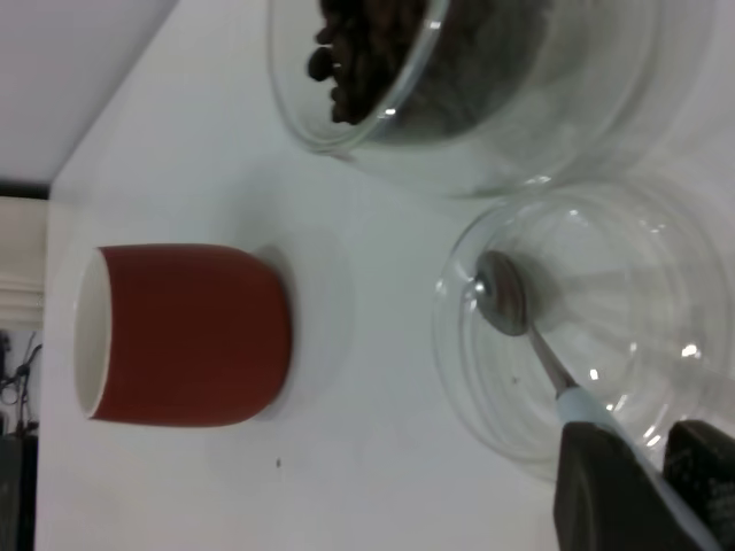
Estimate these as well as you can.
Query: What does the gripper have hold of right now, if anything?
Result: It is holding a spoon by its pale handle.
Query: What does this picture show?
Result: A gripper holds a spoon over a clear glass dish on a white tabletop, with a red cup on its side and a glass container of dark brown pieces nearby.
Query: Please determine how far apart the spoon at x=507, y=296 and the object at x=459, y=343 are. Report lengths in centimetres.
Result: roughly 3.3cm
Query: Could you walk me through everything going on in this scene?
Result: A dark gripper reaches in from the lower right with a spoon whose metal bowl is over a clear glass dish on a white surface. A red cup with a pale inside lies on its side to the left, and at the top there is a clear glass container with dark brown pieces that look like coffee beans. Some dark items are partly visible at the left edge.
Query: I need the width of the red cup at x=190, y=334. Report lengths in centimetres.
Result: roughly 11.4cm
